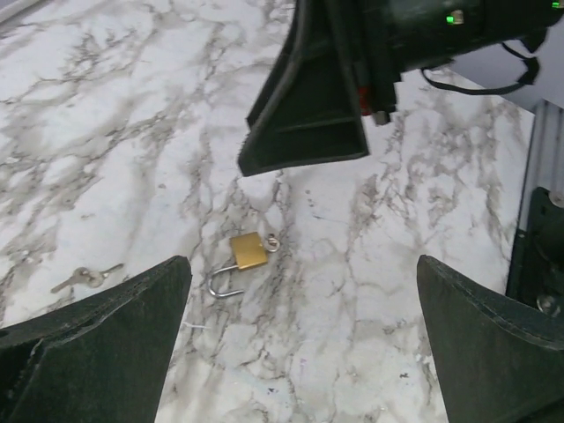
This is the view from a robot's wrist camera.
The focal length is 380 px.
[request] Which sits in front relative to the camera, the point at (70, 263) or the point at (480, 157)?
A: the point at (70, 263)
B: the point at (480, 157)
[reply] A
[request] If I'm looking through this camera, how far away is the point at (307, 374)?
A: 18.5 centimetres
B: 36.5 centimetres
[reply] B
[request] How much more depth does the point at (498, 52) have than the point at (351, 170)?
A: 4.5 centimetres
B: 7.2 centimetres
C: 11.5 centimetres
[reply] C
